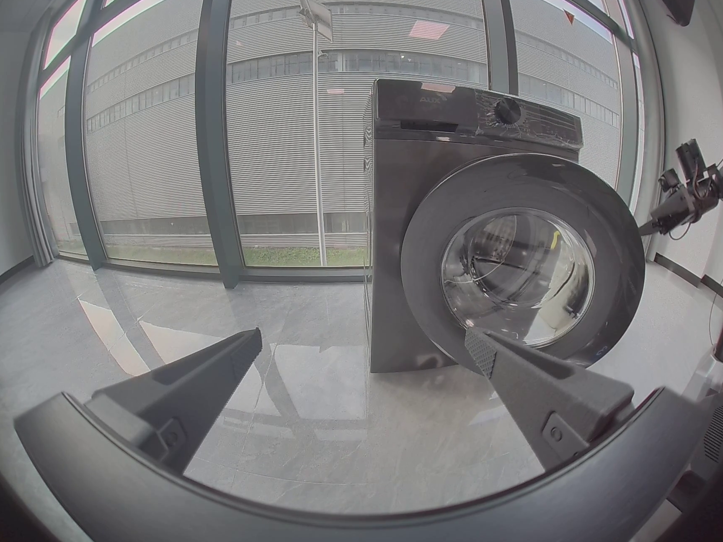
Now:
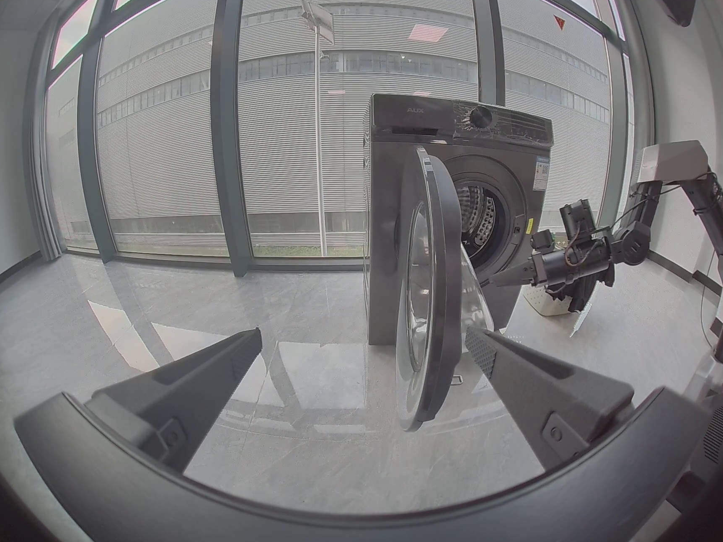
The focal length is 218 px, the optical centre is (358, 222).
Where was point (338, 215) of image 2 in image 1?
[338, 216]
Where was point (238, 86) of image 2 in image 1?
[232, 85]
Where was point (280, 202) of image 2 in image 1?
[273, 208]
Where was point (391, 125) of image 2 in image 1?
[400, 119]
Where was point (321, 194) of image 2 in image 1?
[317, 199]
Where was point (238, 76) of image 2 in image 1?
[232, 75]
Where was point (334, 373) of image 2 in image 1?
[331, 405]
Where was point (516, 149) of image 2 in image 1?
[545, 151]
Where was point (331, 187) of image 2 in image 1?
[329, 191]
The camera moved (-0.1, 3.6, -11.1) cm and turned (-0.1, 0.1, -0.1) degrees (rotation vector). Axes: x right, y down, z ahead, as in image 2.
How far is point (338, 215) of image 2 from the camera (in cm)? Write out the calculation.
Match in image 1: (338, 216)
Lens distortion: small
Corrected for the turn = (338, 216) rotated by (0.1, -0.1, 0.1) degrees = (338, 216)
Parallax in y = 216 - 215 = 1 px, too small to triangulate
Estimated depth ≈ 126.2 cm
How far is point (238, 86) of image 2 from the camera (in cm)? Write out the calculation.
Match in image 1: (232, 85)
Lens distortion: too large to triangulate
Estimated depth ≈ 101.0 cm
